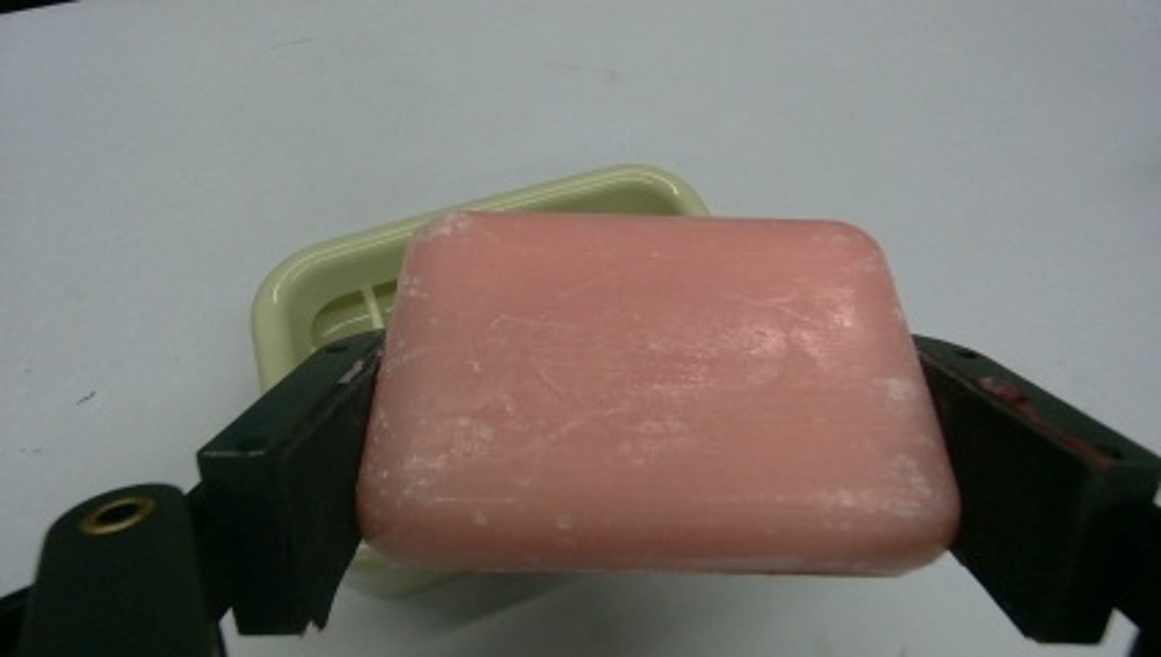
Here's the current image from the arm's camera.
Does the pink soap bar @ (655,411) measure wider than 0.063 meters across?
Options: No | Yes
No

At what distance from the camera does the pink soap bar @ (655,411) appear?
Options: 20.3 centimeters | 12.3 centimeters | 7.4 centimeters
7.4 centimeters

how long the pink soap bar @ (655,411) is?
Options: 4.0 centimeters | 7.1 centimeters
7.1 centimeters

